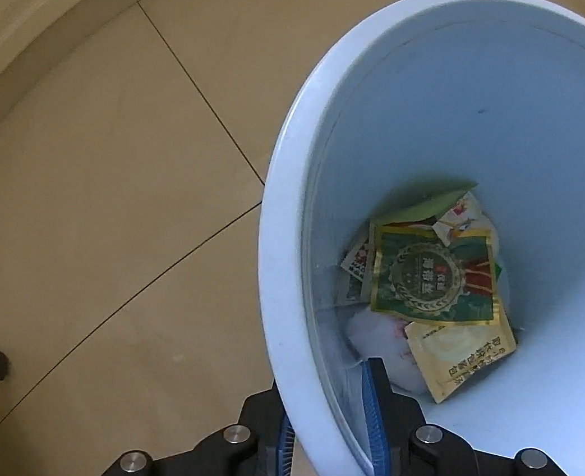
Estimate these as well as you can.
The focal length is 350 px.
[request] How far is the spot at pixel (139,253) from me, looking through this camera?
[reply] approximately 39.8 cm
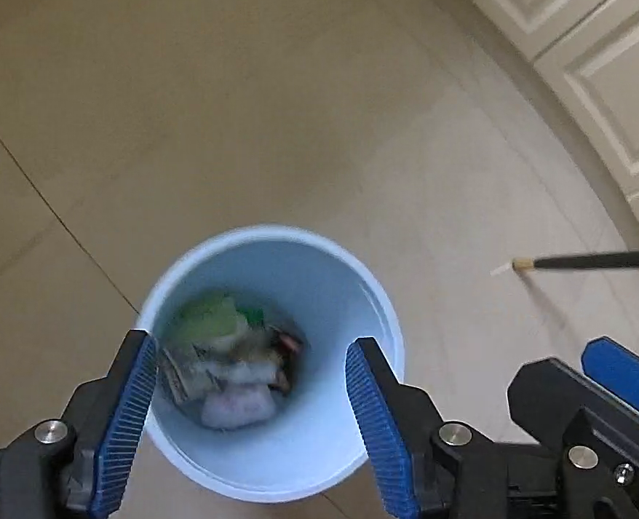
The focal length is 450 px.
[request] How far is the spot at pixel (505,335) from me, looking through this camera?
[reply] approximately 70.0 cm
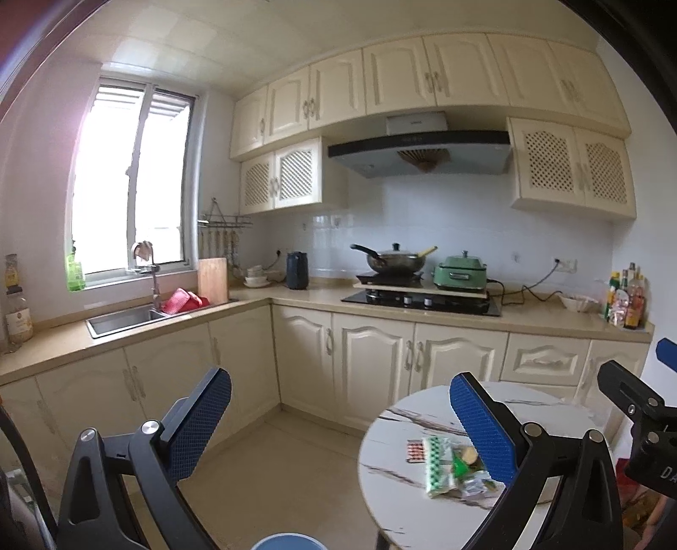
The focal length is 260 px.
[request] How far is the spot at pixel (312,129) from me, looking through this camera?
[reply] approximately 135.0 cm
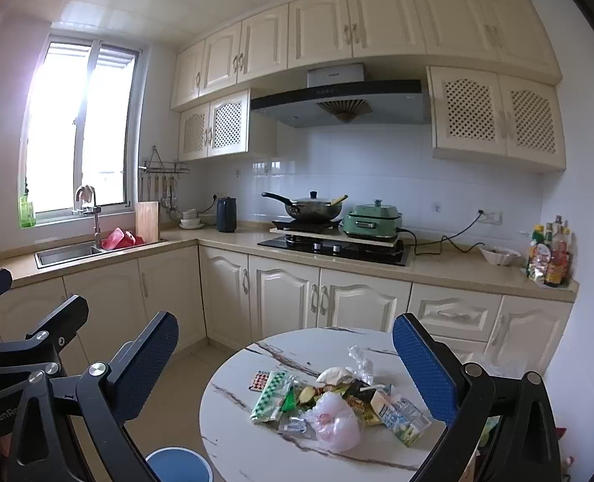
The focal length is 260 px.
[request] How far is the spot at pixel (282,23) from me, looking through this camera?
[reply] approximately 109.9 cm
